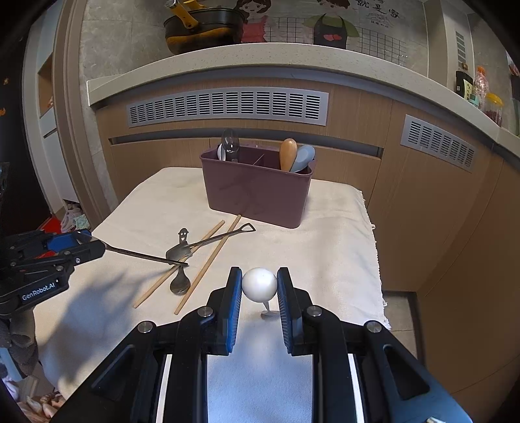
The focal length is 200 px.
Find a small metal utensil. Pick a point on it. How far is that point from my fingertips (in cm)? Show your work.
Where the fingertips would meet: at (260, 275), depth ≈ 12.9 cm
Small metal utensil: at (181, 250), depth ≈ 29.0 cm
Forward = object depth − fingertip depth = 29.0 − 12.9 = 16.1 cm
Right of the fingertips ≈ -12.0 cm
Down from the fingertips ≈ 0.9 cm
Distance = √(forward² + right² + down²) = √(16.1² + (-12.0)² + 0.9²) = 20.1 cm
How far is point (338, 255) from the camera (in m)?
0.276
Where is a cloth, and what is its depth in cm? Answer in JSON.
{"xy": [329, 256], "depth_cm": 27.7}
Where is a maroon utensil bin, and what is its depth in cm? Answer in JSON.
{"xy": [262, 193], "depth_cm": 31.1}
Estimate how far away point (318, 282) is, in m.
0.246
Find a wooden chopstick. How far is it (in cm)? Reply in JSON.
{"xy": [210, 234], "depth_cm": 32.1}
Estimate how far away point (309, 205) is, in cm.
39.0
